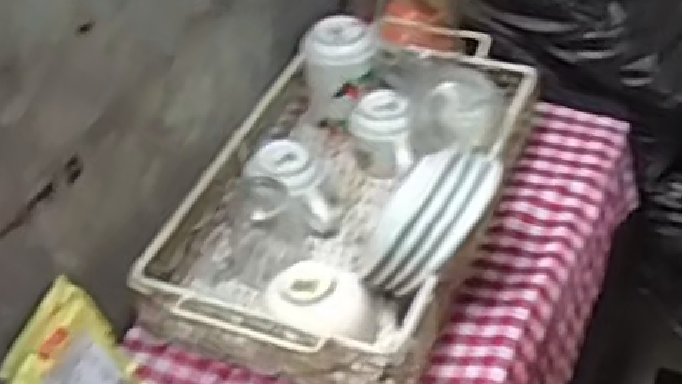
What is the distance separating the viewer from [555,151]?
3.240 ft

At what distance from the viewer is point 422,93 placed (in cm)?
99.7

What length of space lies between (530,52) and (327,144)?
24.4cm

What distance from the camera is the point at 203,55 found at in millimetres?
884

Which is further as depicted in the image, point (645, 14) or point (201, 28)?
point (645, 14)

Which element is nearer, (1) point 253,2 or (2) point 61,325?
(2) point 61,325

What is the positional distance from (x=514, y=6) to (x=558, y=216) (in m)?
0.245

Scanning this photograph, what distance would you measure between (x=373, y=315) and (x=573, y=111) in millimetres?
359

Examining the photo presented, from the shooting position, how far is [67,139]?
734 millimetres

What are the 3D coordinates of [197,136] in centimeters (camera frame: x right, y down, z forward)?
(-13.7, -5.3, 91.6)

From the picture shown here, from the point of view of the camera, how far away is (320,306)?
0.796m

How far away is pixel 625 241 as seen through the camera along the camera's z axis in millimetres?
1140

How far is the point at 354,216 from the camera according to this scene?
0.941 metres

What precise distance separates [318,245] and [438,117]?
16.7 cm

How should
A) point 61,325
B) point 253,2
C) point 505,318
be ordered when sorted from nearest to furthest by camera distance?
point 61,325 < point 505,318 < point 253,2

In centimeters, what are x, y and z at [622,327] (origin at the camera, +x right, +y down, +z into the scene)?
(38.4, 18.5, 130.5)

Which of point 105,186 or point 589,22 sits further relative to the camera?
point 589,22

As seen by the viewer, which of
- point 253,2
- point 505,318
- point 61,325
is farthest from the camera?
point 253,2

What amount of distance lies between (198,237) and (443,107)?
0.858 ft

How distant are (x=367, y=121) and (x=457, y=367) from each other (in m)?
0.272

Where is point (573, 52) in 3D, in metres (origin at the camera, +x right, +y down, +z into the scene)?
(0.248, -0.149, 1.024)

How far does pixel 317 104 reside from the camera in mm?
1005

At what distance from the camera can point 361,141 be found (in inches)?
38.63
